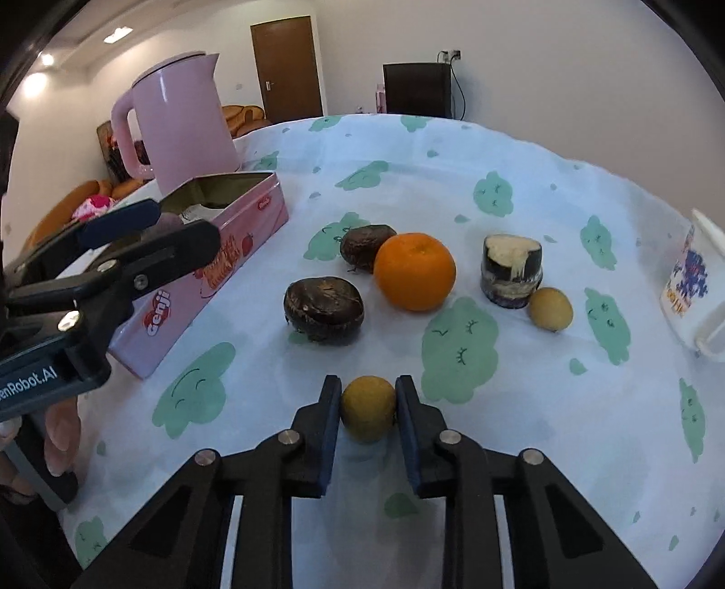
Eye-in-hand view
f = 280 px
Query: I need to know: is pixel [307, 456] nearer the camera than pixel [477, 412] is?
Result: Yep
Query: Pixel [266, 299] vs pixel [380, 533]: is the first one nearer the camera?
Result: Nope
Query: Estimate the real-world distance between pixel [477, 412] and pixel [307, 456]. No need to be exact.
Result: Close to 8 cm.
